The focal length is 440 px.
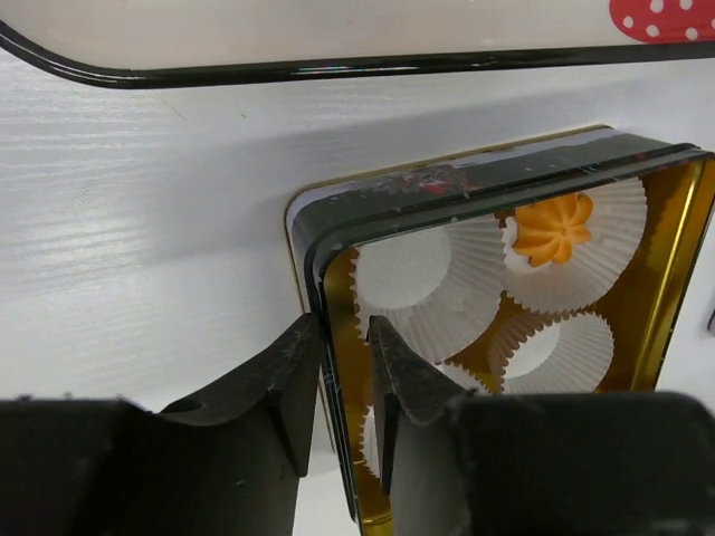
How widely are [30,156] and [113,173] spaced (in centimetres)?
2.3

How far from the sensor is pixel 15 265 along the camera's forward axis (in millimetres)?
151

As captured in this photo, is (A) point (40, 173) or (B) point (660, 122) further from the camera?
(B) point (660, 122)

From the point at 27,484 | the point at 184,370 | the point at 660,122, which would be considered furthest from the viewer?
the point at 660,122

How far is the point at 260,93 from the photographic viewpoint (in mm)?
152

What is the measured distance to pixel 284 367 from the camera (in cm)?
9.6

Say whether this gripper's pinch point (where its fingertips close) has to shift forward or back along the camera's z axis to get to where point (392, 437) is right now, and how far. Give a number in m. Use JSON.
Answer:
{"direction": "back", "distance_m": 0.069}

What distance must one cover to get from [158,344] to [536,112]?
19.2 cm

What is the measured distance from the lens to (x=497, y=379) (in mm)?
216

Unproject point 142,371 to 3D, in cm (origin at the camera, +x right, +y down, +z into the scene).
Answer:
(-9.4, 4.2, 18.7)

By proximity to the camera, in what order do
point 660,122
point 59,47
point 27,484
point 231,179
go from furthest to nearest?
point 660,122 > point 231,179 > point 59,47 > point 27,484

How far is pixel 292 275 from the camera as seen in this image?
0.189 metres

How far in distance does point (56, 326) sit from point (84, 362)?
19mm

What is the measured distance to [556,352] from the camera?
0.254 meters

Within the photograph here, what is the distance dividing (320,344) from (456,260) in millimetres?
83

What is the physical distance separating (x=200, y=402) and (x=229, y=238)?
4.24 inches

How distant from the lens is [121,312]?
17.2 centimetres

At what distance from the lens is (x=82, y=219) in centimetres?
15.1

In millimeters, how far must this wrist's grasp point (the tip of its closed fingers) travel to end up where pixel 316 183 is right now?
59

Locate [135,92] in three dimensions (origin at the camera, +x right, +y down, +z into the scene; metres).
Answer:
(-0.073, -0.059, 0.139)

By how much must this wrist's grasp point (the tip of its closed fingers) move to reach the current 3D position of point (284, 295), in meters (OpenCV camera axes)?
(-0.028, -0.007, 0.043)

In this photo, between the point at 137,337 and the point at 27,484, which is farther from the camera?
the point at 137,337

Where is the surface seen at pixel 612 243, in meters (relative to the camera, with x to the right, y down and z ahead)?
(0.126, -0.015, 0.218)

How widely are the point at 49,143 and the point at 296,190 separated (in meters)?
0.082

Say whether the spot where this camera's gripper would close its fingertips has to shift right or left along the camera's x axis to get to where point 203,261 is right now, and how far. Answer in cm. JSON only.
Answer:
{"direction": "left", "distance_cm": 5.7}

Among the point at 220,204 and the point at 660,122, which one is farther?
the point at 660,122

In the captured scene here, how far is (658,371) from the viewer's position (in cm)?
22.6
